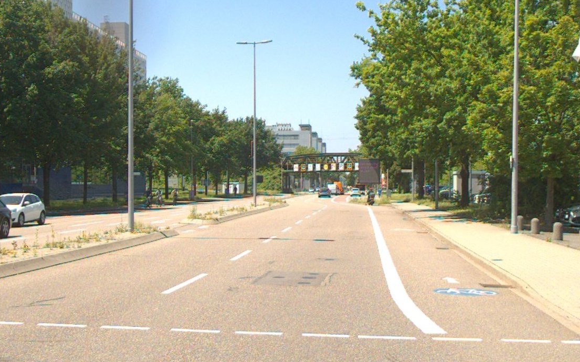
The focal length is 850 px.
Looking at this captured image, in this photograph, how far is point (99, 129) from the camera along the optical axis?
71.7 metres

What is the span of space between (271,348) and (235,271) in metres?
7.91

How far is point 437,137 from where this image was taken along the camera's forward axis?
4347 centimetres

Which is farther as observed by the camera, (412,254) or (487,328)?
(412,254)

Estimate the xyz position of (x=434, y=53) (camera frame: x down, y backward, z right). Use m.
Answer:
(-5.87, -41.37, 7.01)

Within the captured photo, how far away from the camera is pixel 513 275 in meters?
15.0

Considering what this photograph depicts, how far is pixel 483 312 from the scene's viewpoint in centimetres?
1090

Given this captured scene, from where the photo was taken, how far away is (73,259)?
55.6ft

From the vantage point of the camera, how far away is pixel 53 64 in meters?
59.7

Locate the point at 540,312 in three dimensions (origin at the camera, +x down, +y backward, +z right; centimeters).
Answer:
(159, -1095, 318)

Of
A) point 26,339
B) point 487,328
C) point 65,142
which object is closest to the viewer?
point 26,339

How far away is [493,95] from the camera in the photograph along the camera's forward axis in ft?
95.4

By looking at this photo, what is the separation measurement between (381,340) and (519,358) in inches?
58.1

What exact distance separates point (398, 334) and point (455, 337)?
597mm

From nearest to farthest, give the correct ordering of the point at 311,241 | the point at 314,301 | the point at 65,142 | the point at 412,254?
the point at 314,301 → the point at 412,254 → the point at 311,241 → the point at 65,142

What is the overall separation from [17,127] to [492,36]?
116 ft

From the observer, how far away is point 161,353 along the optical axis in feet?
25.4

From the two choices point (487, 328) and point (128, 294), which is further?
point (128, 294)

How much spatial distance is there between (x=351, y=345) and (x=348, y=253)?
1272cm

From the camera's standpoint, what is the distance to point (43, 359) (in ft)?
24.0

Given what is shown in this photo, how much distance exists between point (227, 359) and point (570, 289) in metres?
7.40

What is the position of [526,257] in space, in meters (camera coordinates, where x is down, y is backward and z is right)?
(1.58, -18.71, 5.14)

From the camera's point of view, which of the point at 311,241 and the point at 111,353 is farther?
the point at 311,241
